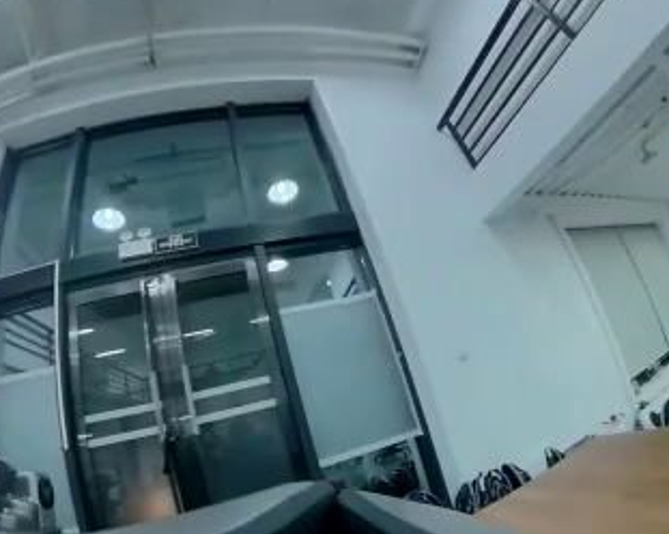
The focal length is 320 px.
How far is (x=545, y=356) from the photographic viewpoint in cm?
236.7

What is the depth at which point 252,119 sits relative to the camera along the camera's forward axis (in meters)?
3.426

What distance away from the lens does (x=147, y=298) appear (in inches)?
87.56

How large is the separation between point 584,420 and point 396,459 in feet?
5.626

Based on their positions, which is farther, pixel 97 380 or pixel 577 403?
pixel 577 403

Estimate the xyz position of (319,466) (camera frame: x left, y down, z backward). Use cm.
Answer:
(10.9, 130.5, -187.8)

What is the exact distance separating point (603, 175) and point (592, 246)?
35.87 inches

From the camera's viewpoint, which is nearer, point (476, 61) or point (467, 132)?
point (476, 61)

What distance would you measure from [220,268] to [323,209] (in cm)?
109.8

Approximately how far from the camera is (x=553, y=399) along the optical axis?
2197 mm

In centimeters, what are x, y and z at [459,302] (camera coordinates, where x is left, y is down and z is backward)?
(-97.9, 26.0, -243.1)

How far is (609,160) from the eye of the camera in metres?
2.782

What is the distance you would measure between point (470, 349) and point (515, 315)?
1.980ft

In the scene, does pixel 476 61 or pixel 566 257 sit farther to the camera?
pixel 566 257

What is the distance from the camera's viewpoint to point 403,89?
12.091ft

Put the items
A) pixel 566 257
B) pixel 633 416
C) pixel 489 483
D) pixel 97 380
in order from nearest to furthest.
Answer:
1. pixel 489 483
2. pixel 97 380
3. pixel 633 416
4. pixel 566 257

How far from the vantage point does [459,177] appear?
3.123m

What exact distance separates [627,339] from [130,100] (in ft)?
19.457

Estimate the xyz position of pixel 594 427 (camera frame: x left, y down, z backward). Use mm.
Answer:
(-2319, 1326, -2144)

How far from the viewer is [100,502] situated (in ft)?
4.980

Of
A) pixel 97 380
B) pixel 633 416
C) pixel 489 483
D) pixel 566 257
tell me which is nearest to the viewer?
pixel 489 483

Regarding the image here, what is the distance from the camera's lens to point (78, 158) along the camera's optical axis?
2715mm

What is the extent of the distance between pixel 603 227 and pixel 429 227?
3033 millimetres
